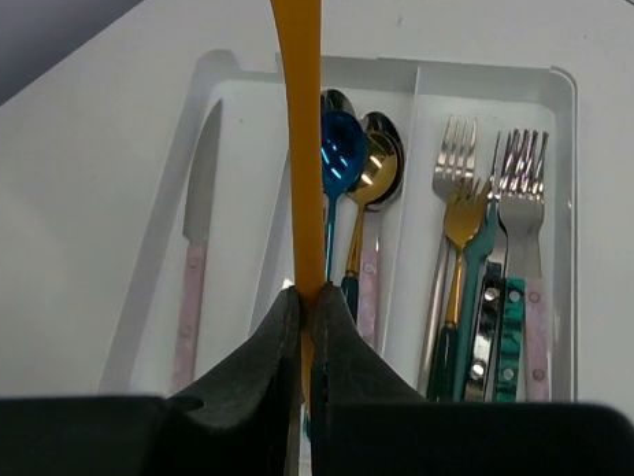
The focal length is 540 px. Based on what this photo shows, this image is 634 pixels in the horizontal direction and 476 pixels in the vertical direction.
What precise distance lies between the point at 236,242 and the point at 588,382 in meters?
0.24

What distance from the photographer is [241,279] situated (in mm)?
361

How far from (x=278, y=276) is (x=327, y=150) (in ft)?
0.29

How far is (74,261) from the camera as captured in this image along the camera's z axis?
1.255ft

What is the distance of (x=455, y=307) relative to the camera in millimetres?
325

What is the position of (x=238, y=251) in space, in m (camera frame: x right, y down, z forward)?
(-0.053, 0.009, 0.368)

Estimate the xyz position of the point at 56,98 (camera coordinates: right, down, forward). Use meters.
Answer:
(-0.209, -0.112, 0.436)

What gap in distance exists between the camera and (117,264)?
0.38 meters

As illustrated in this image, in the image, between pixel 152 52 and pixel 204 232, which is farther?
pixel 152 52

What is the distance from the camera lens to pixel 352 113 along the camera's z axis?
0.37m

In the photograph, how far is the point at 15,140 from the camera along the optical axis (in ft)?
1.40

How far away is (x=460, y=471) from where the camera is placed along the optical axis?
0.102 feet

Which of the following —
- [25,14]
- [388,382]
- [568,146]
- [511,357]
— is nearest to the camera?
[388,382]

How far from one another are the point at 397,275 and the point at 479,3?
0.24 metres

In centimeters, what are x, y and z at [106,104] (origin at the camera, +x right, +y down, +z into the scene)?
(-16.6, -10.5, 42.8)

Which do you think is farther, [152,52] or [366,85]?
[152,52]

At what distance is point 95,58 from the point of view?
1.464ft

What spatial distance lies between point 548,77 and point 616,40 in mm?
97

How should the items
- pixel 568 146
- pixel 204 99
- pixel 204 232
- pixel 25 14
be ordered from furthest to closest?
pixel 25 14, pixel 204 99, pixel 204 232, pixel 568 146

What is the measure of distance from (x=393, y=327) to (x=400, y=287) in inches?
1.01

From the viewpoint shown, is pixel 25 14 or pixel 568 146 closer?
pixel 568 146

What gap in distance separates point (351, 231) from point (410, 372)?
9.8 cm

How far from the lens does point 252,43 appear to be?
43.5cm
